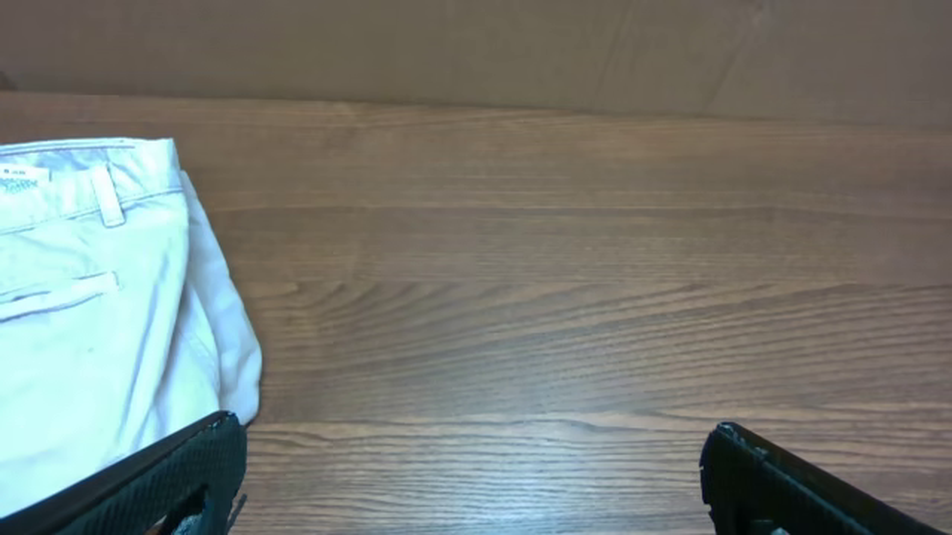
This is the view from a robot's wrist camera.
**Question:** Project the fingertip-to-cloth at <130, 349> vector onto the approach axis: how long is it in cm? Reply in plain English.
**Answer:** I'd say 16.7 centimeters.

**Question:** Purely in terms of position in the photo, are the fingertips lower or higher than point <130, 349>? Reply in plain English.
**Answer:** The fingertips are lower in the photo.

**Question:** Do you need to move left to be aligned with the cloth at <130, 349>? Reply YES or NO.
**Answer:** YES

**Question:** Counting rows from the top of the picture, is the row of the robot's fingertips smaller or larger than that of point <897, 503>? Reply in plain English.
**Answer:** The row number is smaller for the robot's fingertips.

